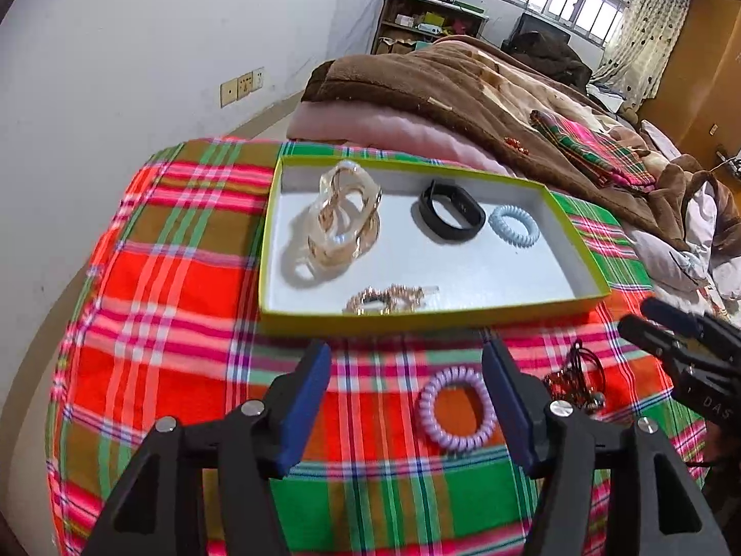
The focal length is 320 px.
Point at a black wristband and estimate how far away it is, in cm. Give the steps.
Pixel: (462, 202)
Endpoints: (424, 190), (476, 234)
Size in pixels = sqrt((476 - 424)^2 + (234 - 190)^2) = 68 px
Physical size: about 6.3 cm
Distance from the camera = focal length * physical size / size in pixels = 320 * 6.3 / 68 = 29.6 cm
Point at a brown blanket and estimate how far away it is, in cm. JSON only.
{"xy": [473, 67], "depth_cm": 70.6}
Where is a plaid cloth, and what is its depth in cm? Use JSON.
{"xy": [598, 156], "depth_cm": 61.4}
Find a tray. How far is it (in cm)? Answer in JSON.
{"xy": [490, 283], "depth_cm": 25.1}
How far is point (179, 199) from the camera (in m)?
0.22
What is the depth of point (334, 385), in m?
0.17
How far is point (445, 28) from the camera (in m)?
1.80
